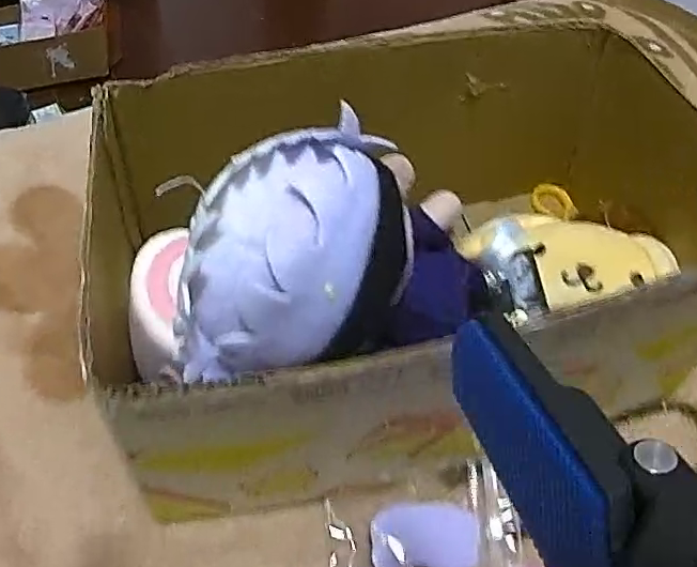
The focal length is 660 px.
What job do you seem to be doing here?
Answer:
I seem to be moving plush toys into or out of a cardboard box.
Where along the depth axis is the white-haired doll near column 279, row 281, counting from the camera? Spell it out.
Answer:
sixteen centimetres
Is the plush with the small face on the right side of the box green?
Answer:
No, it's yellow.
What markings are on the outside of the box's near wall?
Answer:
It has faded yellow and reddish streaks printed on the brown cardboard.
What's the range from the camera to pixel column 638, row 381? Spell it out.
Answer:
twenty-five centimetres
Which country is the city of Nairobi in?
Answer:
Kenya
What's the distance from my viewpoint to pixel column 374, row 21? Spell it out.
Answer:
one hundred forty-one centimetres
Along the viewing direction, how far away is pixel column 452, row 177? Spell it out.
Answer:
thirty-three centimetres
